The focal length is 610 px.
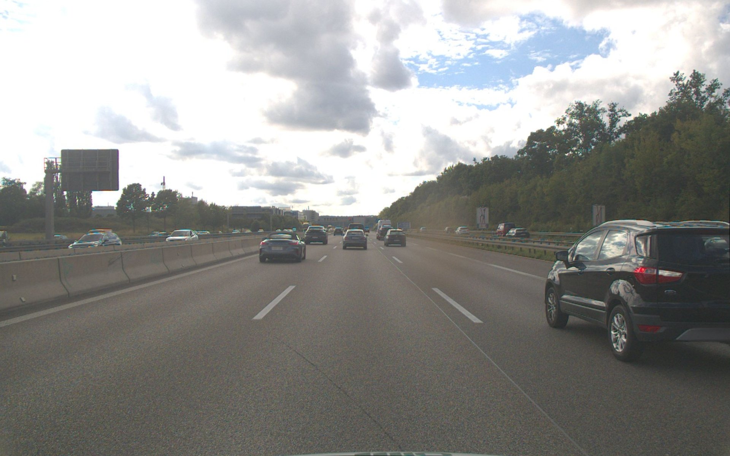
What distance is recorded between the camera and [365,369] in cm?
671

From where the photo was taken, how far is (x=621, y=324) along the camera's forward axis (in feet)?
25.1

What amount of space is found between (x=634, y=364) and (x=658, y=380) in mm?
745

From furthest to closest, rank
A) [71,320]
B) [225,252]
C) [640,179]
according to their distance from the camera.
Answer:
[640,179] → [225,252] → [71,320]

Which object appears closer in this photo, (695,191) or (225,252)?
(225,252)

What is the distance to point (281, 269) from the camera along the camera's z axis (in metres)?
22.5

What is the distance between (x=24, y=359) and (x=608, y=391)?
6.36 metres

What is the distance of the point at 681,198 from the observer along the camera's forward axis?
48648 mm

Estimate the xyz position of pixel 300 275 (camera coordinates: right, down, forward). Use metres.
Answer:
(-2.26, 1.57, 19.68)

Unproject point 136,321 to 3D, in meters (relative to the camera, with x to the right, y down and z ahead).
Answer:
(-3.84, 1.52, 10.04)

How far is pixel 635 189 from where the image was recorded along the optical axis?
60.1 metres

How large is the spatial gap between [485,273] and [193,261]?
10975 millimetres

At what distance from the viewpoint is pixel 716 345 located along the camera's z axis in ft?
19.0

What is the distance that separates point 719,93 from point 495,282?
63.0m

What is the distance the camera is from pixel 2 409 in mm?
5202

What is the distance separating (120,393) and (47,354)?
2.53 metres

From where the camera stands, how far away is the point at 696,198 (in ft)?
153

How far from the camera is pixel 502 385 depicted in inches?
240

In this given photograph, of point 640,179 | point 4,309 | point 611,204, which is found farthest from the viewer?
point 611,204

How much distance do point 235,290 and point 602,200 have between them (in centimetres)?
5774

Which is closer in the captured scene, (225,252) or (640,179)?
(225,252)

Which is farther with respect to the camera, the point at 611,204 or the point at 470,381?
the point at 611,204

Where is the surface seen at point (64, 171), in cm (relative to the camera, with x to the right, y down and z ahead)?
(-2676, -440, 5352)
